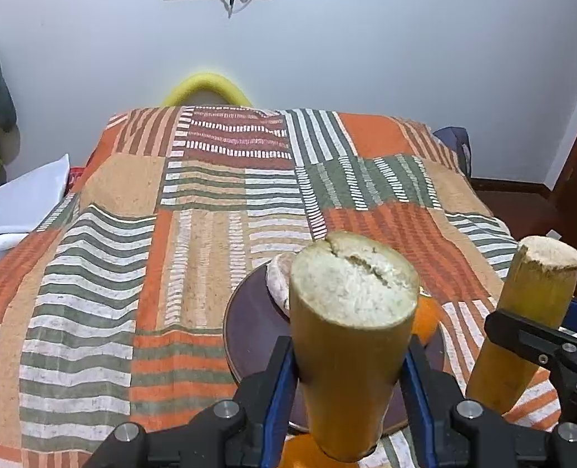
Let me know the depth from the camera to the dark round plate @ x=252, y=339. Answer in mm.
274
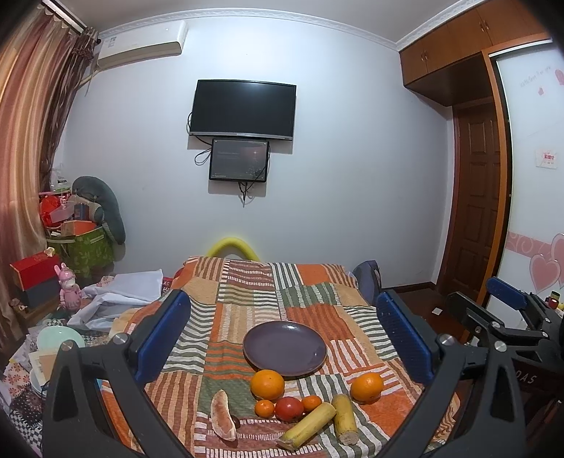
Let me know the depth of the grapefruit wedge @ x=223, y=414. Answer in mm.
250
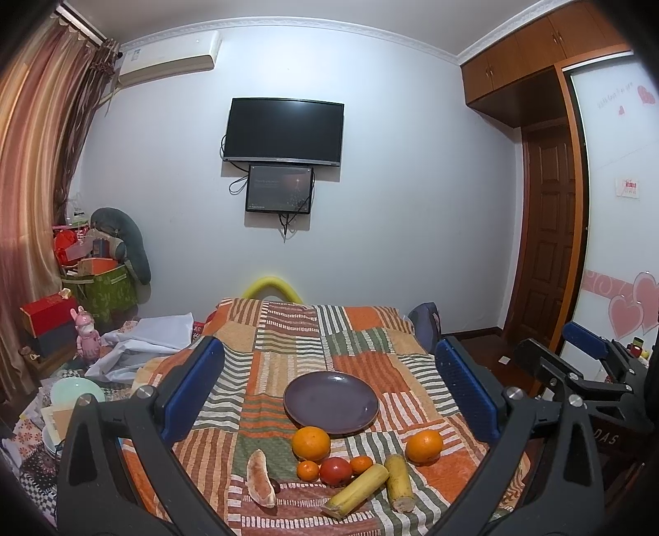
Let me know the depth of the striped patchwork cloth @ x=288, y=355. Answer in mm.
666
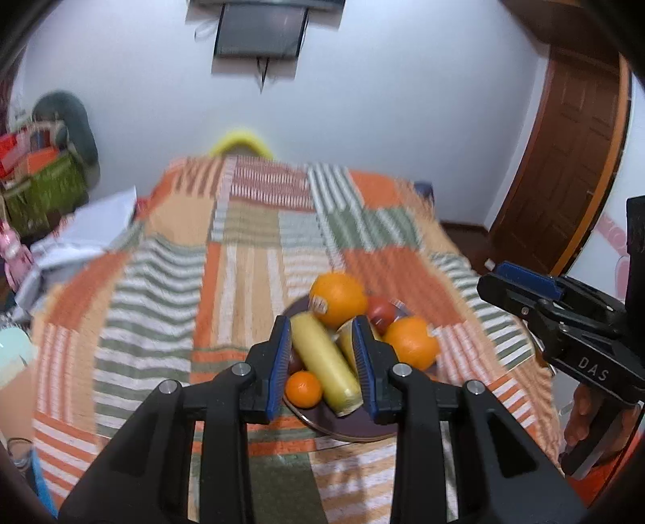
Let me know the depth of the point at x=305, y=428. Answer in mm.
193
